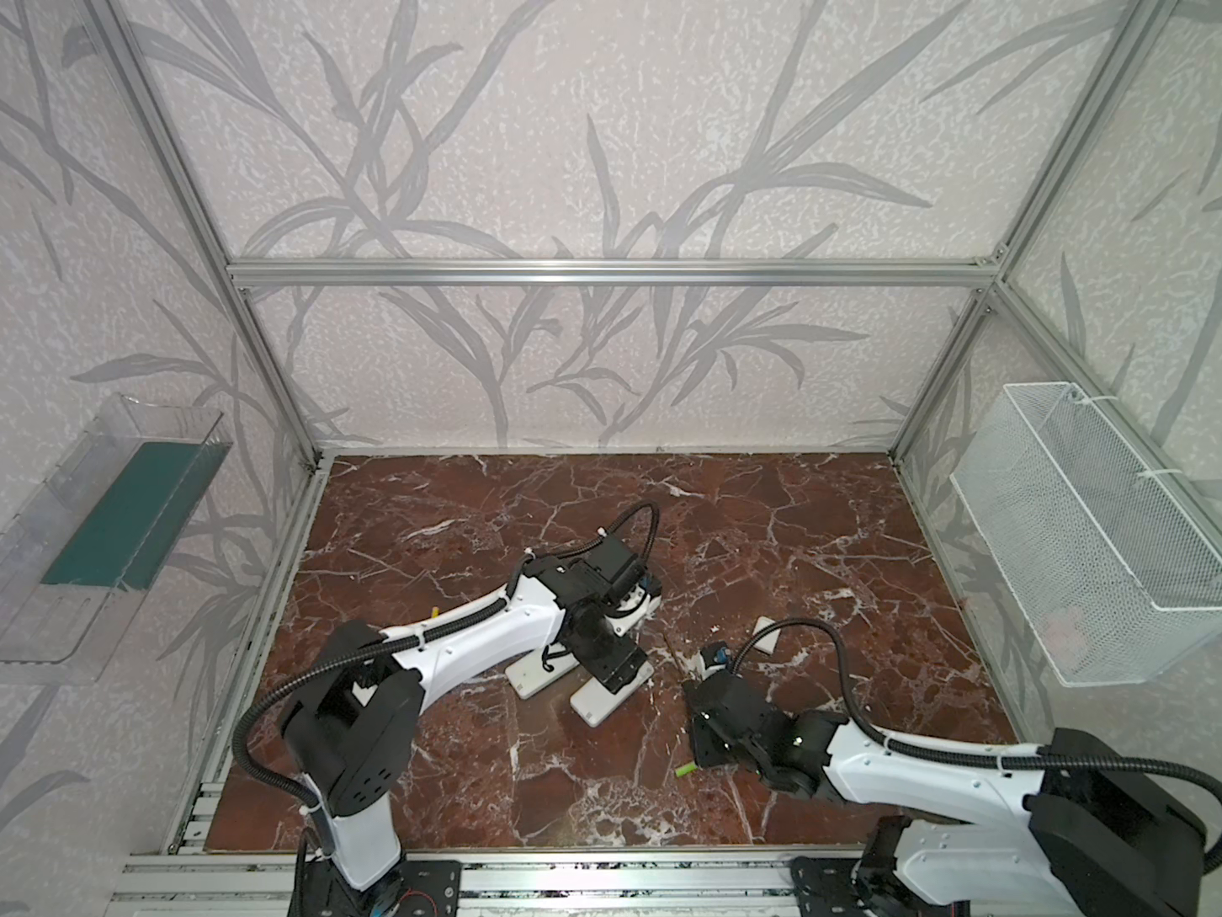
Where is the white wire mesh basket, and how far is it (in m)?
(1102, 589), 0.789 m
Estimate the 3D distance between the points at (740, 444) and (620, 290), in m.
0.441
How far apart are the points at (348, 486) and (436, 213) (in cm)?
53.8
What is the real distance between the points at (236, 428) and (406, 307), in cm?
35.2
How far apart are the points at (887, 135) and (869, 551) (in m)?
0.648
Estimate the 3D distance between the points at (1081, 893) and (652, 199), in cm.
90.4
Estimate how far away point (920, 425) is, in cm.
120.6
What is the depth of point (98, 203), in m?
0.740
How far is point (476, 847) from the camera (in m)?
0.798
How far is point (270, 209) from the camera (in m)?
0.912
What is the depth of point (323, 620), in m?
1.012
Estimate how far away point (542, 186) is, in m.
0.895
